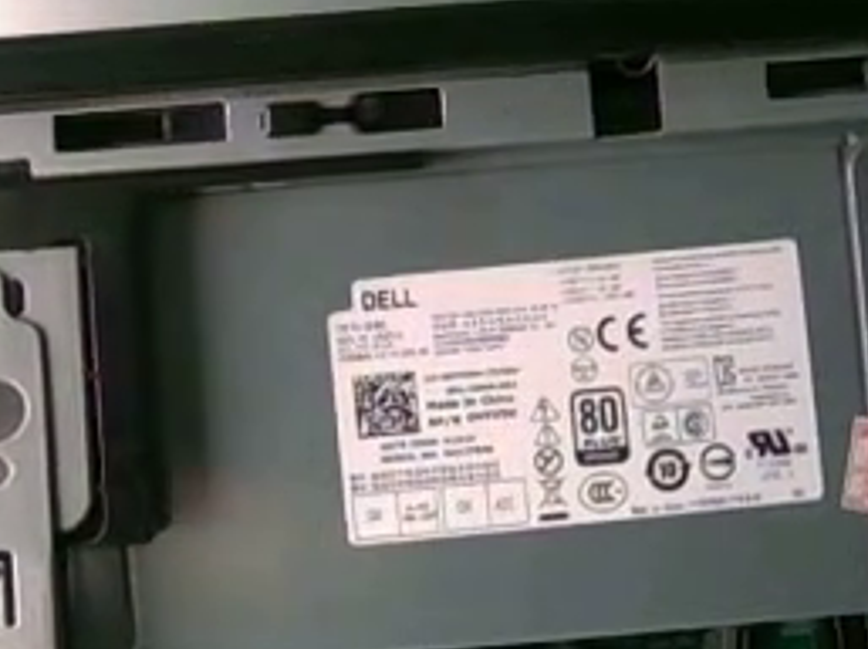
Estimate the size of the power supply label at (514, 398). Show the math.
Physical span ≈ 7.7 cm
Opposite edges: (339, 415), (810, 370)
Span in pixels = sqrt((810 - 339)^2 + (415 - 370)^2) = 473 px
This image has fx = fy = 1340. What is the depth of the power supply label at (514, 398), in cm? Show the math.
Depth = focal length * physical span / span in pixels = 1340 * 7.7 / 473 = 21.8 cm
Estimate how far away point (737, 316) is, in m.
0.217
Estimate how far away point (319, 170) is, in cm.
21.4
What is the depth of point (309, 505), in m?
0.215
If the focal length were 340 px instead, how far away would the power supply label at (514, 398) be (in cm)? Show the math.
Depth = focal length * physical span / span in pixels = 340 * 7.7 / 473 = 5.5 cm
